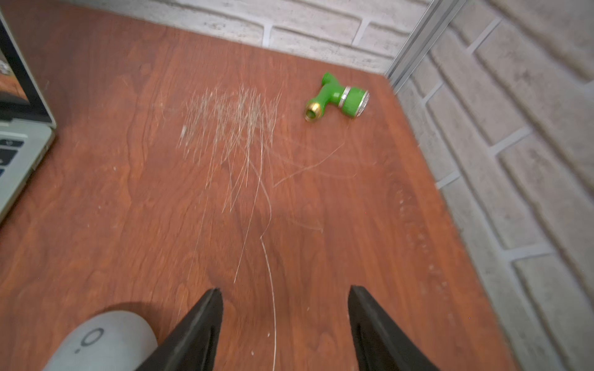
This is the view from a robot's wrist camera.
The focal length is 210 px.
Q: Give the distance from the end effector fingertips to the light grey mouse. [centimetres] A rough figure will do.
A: 12 cm
